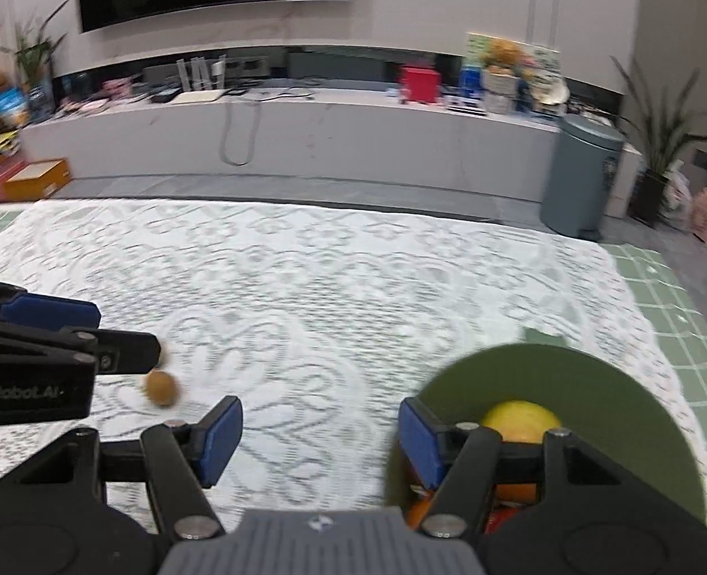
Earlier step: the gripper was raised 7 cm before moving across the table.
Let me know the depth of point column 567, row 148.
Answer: 1.24 m, roughly.
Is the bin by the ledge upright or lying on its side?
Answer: The bin is standing upright.
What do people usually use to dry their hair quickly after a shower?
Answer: A hair dryer
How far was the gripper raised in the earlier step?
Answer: It was raised 7 cm.
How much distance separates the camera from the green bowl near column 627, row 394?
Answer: The green bowl near column 627, row 394 sits about 0.22 m away.
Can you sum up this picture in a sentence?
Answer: A black robot gripper with blue pads is over a table with a white lace cloth, near a green bowl of fruit, with a long cluttered ledge and a bin in the background.
